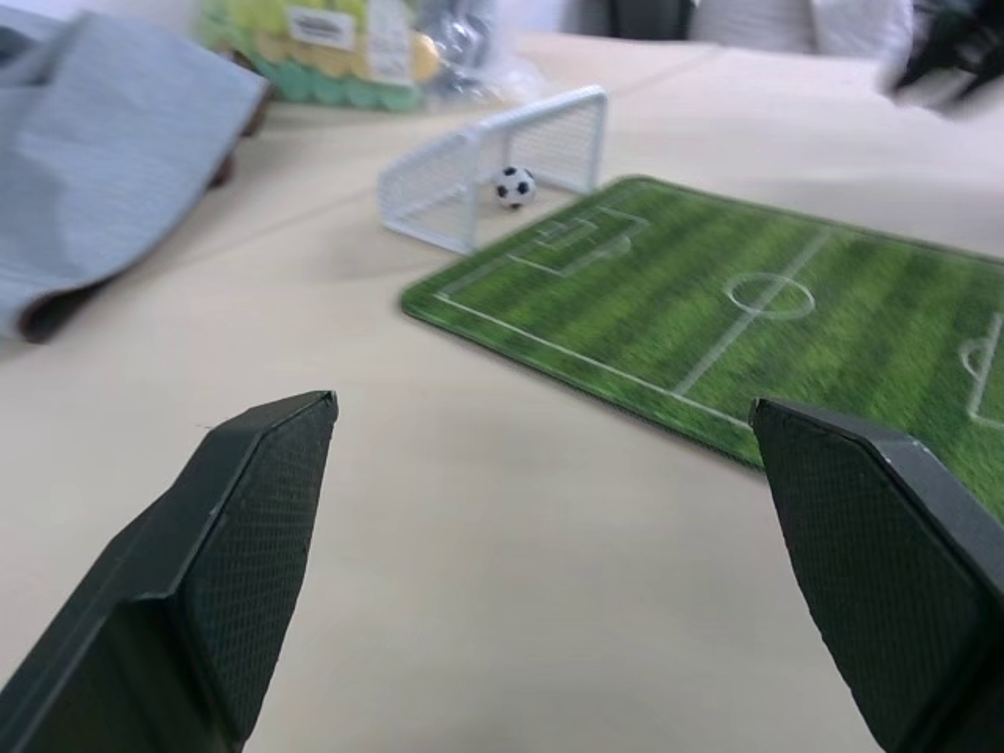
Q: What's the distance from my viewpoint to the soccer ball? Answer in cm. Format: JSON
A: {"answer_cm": 33.1}
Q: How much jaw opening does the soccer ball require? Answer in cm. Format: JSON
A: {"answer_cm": 2.1}
